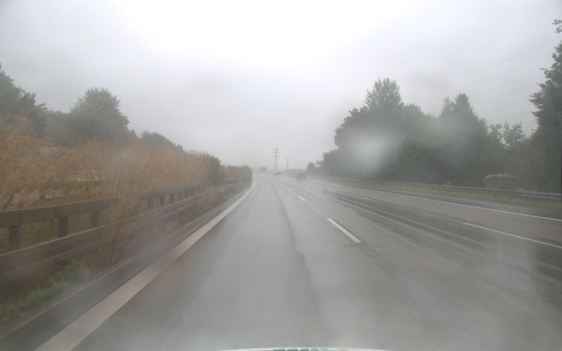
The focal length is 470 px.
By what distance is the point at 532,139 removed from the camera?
4040cm

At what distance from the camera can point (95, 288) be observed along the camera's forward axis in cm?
603

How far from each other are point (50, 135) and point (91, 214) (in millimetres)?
2846

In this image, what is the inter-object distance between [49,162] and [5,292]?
195 centimetres

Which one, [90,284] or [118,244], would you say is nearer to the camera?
[90,284]

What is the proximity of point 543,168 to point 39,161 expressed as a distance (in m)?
44.8

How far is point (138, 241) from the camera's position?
9.60 m

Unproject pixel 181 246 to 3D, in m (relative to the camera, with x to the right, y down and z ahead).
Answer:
(-2.18, 1.47, 9.93)

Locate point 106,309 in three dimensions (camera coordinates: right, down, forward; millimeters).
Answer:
(-1995, 1449, 5267)

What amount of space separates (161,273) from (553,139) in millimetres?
38299

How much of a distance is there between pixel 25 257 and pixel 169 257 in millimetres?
3306

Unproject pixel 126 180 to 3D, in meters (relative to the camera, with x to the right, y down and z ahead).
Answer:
(-4.41, 0.20, 13.08)

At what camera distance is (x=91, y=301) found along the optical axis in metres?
5.55

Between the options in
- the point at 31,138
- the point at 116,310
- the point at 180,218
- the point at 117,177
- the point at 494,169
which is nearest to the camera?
the point at 116,310

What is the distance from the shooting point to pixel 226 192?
2655cm

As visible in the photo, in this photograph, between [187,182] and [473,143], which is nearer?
[187,182]

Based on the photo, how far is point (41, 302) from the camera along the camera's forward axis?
4.90 metres

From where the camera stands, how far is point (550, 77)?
32008 millimetres

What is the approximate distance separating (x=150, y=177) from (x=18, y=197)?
6.29 m

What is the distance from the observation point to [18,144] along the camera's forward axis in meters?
6.41

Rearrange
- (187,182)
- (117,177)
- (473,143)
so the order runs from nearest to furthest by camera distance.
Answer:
(117,177), (187,182), (473,143)

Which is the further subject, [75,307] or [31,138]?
[31,138]

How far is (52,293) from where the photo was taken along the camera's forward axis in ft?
16.9
